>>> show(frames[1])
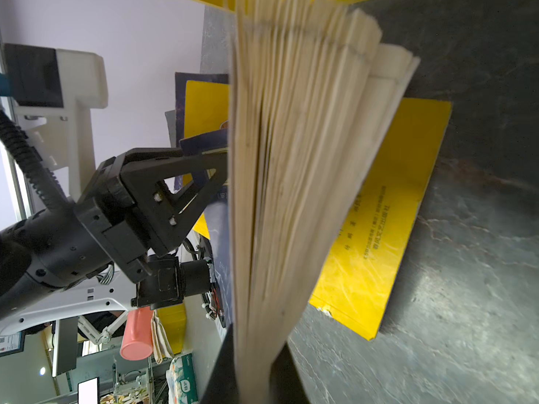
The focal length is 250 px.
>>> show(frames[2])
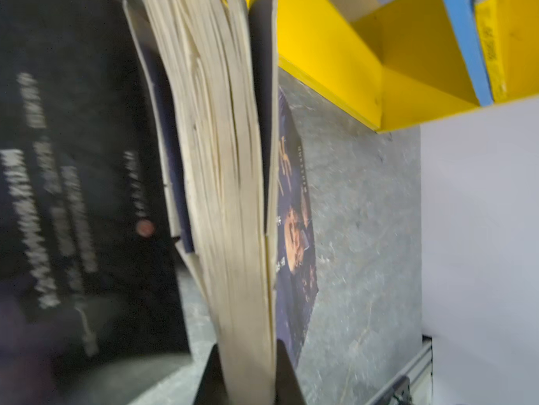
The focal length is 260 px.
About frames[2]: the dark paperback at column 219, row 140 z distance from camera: 2.7in
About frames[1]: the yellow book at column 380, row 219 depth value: 6.4in
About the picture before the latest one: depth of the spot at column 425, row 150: 5.7in
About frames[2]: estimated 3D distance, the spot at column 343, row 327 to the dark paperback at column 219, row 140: 13.8in
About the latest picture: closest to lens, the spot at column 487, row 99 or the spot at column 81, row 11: The spot at column 81, row 11
